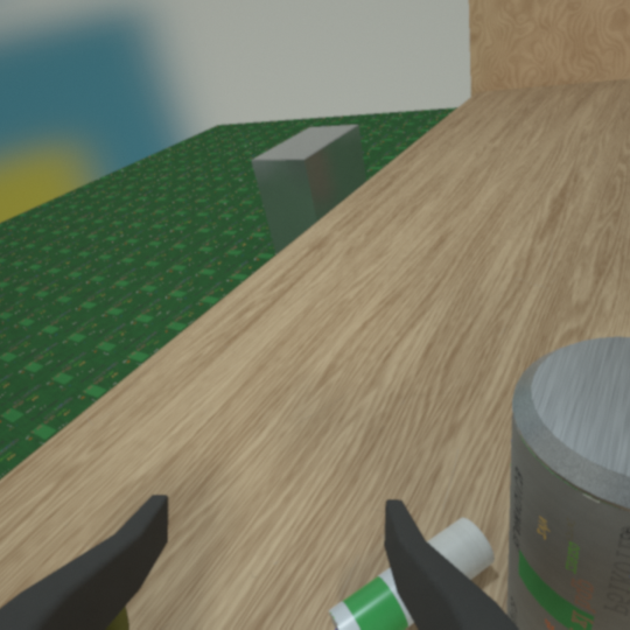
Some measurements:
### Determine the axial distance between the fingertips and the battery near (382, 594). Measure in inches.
1.3

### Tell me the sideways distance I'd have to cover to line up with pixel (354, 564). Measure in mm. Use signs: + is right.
+30

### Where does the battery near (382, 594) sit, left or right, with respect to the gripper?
right

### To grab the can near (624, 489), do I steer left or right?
right

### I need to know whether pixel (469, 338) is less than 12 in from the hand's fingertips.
Yes

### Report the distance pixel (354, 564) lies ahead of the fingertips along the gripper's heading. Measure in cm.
6.7

